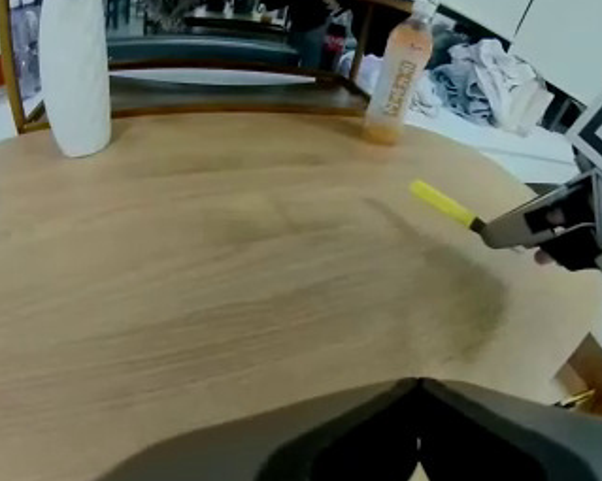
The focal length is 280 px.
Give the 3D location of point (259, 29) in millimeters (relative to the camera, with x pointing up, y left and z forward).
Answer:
(936, 253, 1191)

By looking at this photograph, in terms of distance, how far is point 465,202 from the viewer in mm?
347

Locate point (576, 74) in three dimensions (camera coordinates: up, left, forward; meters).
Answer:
(1.054, -1.508, 1.001)

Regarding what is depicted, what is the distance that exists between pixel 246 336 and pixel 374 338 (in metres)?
0.088

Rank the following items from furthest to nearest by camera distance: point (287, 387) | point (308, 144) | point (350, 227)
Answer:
point (308, 144), point (350, 227), point (287, 387)

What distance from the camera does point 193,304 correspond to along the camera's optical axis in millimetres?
209

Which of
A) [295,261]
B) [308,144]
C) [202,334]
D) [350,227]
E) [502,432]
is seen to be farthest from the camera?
[308,144]

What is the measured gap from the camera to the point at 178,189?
301mm

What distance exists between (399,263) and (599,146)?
7.53 inches

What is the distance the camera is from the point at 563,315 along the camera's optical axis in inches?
8.22

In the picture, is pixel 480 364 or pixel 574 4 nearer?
pixel 480 364

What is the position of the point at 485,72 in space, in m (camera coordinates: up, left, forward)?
(0.704, -0.680, 0.876)

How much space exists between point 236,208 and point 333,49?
724 millimetres

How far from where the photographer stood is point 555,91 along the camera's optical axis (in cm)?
118.7

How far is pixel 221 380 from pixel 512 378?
0.690 ft

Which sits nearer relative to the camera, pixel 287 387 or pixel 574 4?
pixel 287 387

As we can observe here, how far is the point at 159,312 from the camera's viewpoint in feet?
0.665

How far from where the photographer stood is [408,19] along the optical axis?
0.324 m

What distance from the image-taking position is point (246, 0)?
3.833 ft

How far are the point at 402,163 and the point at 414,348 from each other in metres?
0.302

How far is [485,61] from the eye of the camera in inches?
34.53

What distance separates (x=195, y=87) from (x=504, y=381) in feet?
2.446

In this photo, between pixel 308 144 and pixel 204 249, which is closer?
pixel 204 249
